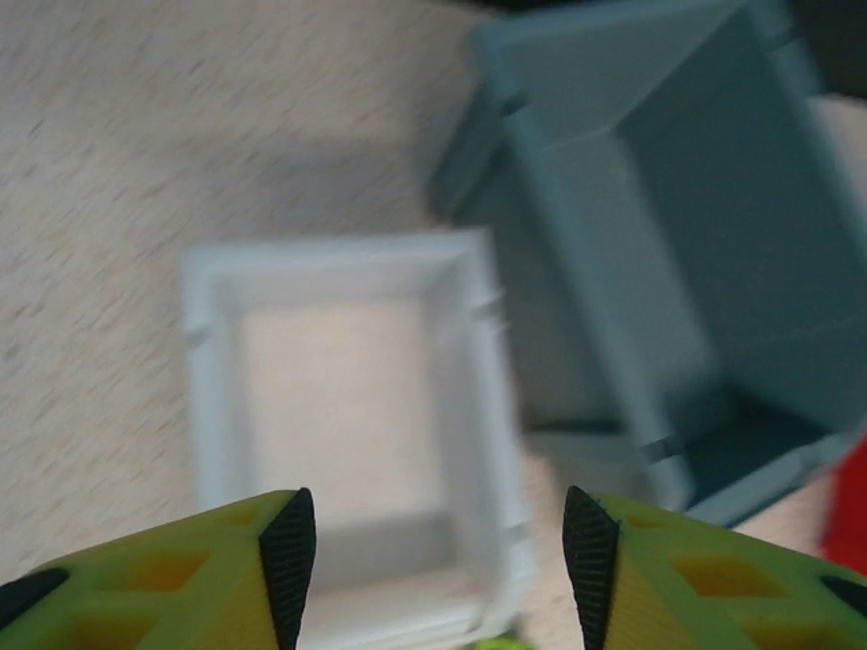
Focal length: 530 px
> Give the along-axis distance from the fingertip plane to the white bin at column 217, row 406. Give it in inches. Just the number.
3.7
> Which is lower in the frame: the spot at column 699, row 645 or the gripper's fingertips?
the spot at column 699, row 645
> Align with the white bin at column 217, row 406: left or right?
left
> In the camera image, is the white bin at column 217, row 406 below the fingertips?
no
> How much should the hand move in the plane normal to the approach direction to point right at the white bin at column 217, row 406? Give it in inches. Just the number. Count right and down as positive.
(-3.4, 1.8)
